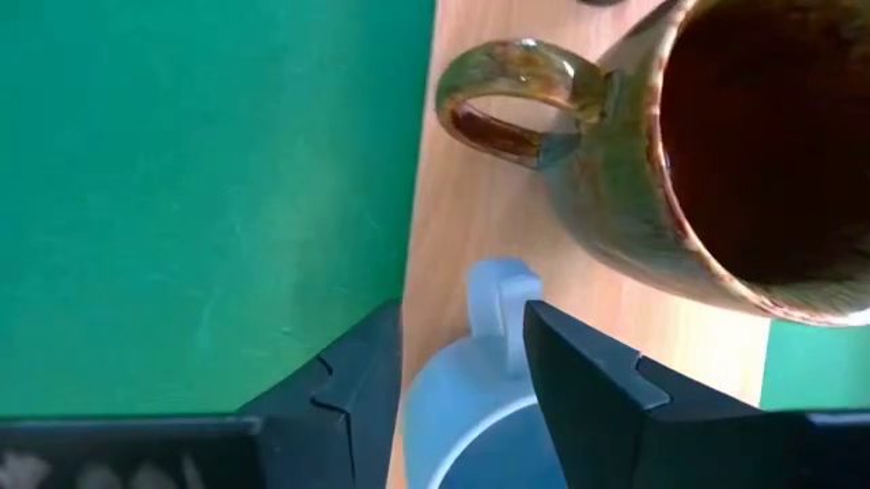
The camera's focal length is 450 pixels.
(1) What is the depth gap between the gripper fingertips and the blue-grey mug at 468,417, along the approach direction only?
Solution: 10mm ahead.
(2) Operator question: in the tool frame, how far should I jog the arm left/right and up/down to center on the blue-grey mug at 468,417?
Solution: The gripper should go 1mm to the left and 39mm down.
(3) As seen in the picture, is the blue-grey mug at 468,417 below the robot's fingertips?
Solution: Yes.
